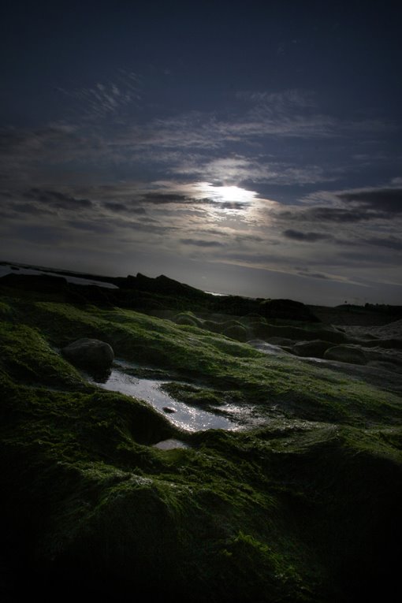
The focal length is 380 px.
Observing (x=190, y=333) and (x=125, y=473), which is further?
(x=190, y=333)

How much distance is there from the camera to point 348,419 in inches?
303

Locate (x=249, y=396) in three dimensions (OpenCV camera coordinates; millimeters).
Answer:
(1037, 2040, 8203)

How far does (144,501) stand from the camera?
3324 millimetres

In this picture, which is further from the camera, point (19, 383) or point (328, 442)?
point (19, 383)

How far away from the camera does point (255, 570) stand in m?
3.12

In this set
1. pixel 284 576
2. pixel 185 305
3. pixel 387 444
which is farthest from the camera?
pixel 185 305

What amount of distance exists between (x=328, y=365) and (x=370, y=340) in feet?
38.2

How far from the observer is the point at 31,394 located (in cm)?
511

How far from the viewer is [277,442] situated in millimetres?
5156

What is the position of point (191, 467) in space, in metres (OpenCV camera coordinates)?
(-0.11, 1.86, 4.30)

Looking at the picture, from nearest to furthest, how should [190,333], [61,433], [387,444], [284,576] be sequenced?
[284,576]
[61,433]
[387,444]
[190,333]

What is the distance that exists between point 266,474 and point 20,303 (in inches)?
382

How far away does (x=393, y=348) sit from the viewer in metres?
22.0

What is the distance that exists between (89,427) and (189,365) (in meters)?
5.22

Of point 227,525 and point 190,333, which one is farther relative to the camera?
point 190,333

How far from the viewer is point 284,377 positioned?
9.69m

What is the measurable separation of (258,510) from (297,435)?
1728 millimetres

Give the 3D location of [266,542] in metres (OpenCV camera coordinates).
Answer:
(0.59, 2.17, 3.45)

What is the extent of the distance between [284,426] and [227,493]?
197cm

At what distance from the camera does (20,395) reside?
5.01 m

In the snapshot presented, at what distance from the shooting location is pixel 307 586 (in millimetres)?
3160

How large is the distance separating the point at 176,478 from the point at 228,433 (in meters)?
1.52
